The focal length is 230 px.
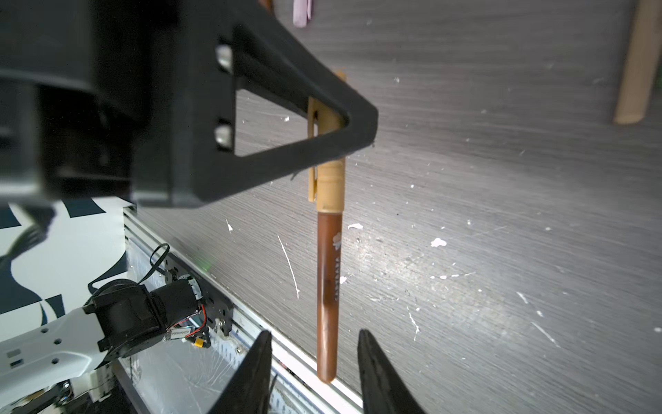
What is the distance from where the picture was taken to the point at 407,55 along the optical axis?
0.616 ft

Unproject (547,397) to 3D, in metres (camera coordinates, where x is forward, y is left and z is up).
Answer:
(0.172, -0.169, -0.131)

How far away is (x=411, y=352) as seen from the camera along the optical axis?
225 mm

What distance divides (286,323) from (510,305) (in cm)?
25.1

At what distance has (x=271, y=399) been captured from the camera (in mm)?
62

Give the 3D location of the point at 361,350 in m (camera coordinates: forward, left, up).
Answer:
(0.089, -0.016, -0.051)

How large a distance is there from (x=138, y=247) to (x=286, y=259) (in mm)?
470

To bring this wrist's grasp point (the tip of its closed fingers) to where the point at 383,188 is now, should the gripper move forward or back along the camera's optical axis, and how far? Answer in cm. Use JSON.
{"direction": "forward", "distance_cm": 12.0}

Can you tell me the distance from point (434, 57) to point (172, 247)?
519mm

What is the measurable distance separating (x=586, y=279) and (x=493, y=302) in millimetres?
55

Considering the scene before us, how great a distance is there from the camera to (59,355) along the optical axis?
0.26 meters

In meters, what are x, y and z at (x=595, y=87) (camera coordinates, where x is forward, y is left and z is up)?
(0.136, -0.162, 0.067)

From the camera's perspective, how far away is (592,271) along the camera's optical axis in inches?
5.87

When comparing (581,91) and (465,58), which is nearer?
(581,91)

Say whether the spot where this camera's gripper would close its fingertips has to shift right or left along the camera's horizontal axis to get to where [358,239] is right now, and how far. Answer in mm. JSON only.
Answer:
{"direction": "right", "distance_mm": 38}

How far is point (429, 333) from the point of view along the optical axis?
0.21m

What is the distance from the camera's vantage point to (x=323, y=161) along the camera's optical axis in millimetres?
91

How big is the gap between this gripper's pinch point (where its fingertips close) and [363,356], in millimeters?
19

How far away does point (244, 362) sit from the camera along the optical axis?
0.07 meters

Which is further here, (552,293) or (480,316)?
(480,316)

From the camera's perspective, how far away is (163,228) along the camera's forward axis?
1.575 ft

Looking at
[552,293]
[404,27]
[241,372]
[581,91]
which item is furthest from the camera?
[404,27]

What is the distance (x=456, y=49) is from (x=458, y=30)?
12mm

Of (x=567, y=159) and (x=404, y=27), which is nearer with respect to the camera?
(x=567, y=159)

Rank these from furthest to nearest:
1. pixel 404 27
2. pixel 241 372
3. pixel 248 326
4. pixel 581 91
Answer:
1. pixel 248 326
2. pixel 404 27
3. pixel 581 91
4. pixel 241 372

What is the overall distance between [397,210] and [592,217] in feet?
0.40

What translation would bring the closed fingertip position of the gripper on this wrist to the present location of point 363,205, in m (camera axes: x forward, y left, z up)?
(0.134, -0.042, 0.053)
